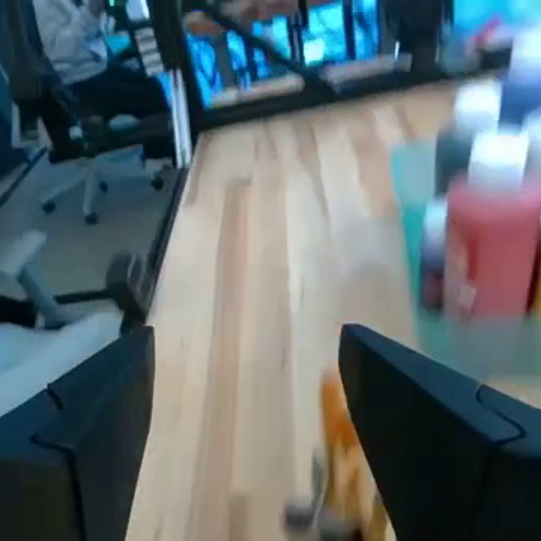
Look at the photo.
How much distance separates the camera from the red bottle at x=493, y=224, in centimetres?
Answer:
26.6 cm
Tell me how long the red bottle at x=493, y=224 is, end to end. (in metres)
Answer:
0.112 m
